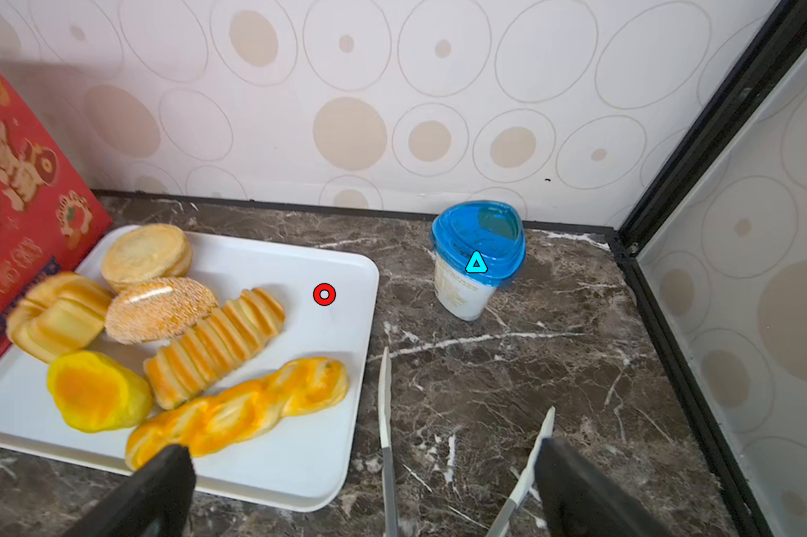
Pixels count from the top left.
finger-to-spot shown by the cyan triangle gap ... 27.6 cm
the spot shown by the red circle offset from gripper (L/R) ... left: 4.6 cm
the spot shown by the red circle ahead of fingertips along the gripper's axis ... 31.1 cm
